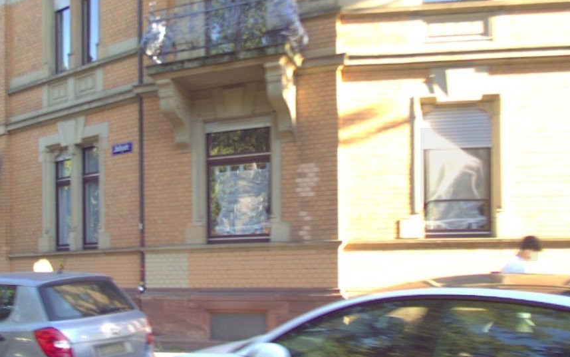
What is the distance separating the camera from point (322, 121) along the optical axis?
441 inches

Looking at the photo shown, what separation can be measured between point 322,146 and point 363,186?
897mm

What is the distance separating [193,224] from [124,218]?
1561 mm

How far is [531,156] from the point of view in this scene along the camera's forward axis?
11.4 m

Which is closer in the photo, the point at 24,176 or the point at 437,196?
the point at 437,196

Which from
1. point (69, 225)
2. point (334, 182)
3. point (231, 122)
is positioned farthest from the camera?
point (69, 225)

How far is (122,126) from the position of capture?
40.8 feet

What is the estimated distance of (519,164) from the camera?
11.3 meters

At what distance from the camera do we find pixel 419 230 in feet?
36.3

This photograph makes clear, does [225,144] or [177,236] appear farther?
[225,144]

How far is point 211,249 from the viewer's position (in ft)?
37.3

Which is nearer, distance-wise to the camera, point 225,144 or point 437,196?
point 437,196

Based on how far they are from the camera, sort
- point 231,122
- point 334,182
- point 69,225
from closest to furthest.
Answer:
point 334,182 < point 231,122 < point 69,225

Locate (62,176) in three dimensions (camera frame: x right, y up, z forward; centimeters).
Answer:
(-477, 9, 1380)

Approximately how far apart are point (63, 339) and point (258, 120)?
21.8 ft

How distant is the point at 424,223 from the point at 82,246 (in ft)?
21.4

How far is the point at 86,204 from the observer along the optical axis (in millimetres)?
13161

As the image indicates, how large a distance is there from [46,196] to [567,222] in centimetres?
949

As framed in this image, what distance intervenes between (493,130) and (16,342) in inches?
331

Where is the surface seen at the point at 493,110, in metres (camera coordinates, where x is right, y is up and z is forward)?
(3.18, 0.99, 11.57)

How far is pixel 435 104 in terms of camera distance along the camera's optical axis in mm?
11540

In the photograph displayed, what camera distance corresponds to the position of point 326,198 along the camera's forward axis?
11025mm

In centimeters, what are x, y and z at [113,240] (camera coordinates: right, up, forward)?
(-325, -110, 1229)
